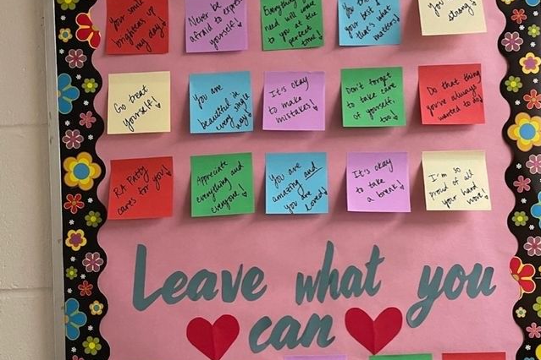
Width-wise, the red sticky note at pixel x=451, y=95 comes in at 8 centimetres.
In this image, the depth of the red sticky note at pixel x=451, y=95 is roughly 122 centimetres.
